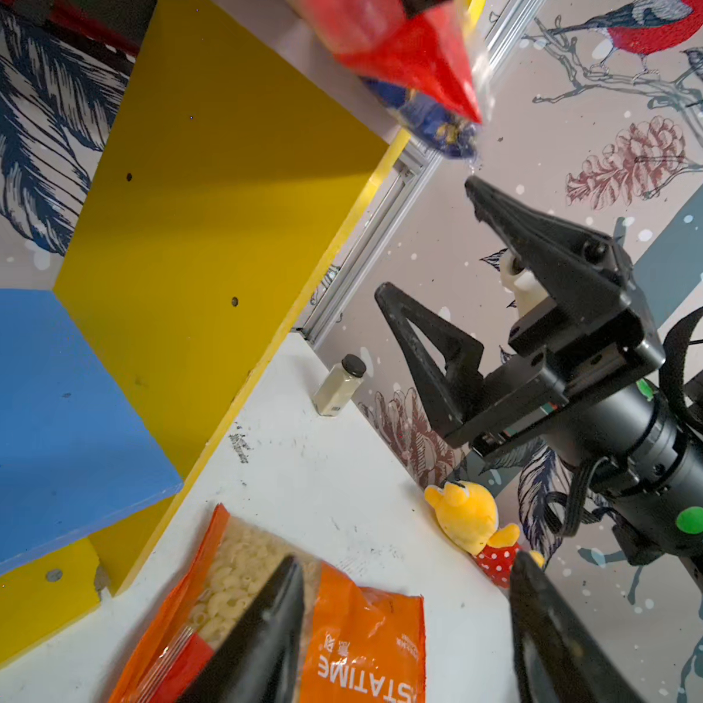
- end effector move to the orange bag at x=361, y=625 (L/R, U/D, F/B): 4.3 cm to the left, then 32.6 cm down, then 17.0 cm forward.
- required lateral move for the blue board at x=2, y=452: Left.
- the blue board distance along gripper axis: 11.1 cm.
